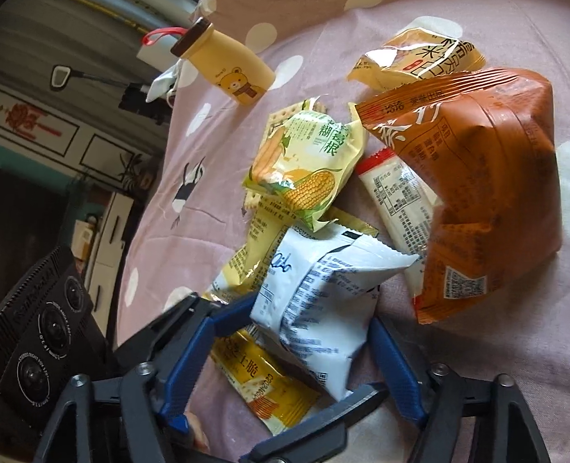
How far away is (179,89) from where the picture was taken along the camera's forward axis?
46.7 centimetres

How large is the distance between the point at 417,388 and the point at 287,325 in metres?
0.058

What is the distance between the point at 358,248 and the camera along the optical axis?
0.103 m

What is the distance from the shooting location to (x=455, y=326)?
0.088 metres

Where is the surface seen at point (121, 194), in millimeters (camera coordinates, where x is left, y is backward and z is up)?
(1354, -1774, 333)

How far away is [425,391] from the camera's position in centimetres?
5.9

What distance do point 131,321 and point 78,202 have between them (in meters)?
1.997

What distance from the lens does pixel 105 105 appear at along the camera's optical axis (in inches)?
55.31

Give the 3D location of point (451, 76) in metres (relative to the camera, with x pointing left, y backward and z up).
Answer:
(-0.057, -0.062, 0.056)

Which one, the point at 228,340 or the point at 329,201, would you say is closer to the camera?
the point at 329,201

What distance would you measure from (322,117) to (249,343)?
14.9cm

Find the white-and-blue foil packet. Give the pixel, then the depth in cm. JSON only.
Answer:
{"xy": [318, 298], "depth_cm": 9.7}

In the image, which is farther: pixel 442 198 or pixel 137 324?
pixel 137 324

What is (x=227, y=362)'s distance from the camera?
0.153 meters

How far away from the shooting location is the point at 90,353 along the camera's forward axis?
0.267 feet

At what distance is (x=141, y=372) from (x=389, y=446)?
0.376 feet

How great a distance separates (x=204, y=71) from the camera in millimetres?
265

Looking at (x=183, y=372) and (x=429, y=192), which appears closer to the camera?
(x=183, y=372)
